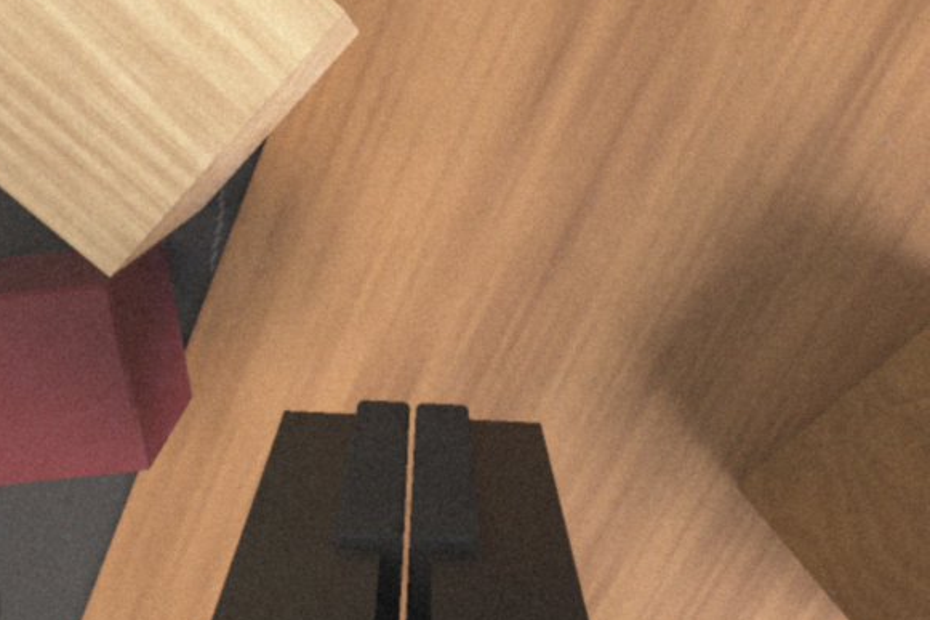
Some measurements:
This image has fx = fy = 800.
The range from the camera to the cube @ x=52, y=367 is 108 millimetres.
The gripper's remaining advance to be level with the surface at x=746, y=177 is 46 millimetres.
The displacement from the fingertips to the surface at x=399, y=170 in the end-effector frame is 3 millimetres to the left, 31 millimetres up and 42 millimetres forward.
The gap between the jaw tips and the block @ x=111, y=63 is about 60 millimetres.
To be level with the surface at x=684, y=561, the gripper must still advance 38 millimetres.
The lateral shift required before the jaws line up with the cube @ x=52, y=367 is 49 millimetres to the left.
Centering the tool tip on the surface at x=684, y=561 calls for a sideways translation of 52 millimetres to the right.
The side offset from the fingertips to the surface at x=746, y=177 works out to 55 millimetres to the right.
